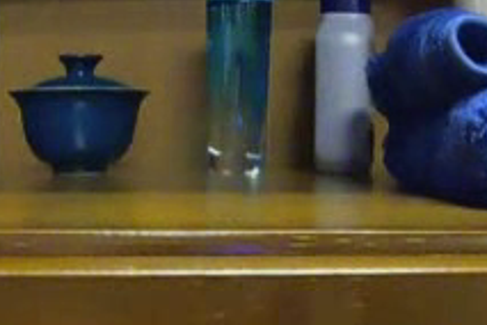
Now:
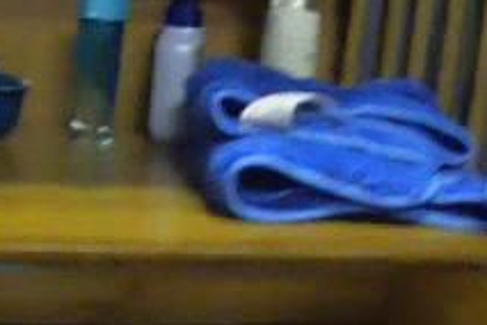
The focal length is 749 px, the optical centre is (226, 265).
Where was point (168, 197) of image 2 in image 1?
[385, 200]
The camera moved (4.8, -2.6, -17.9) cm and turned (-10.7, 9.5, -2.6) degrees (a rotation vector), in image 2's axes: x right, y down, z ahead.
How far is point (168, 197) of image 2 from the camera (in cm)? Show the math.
In image 1: (385, 200)
Lens distortion: too large to triangulate
Estimated depth ≈ 42.5 cm
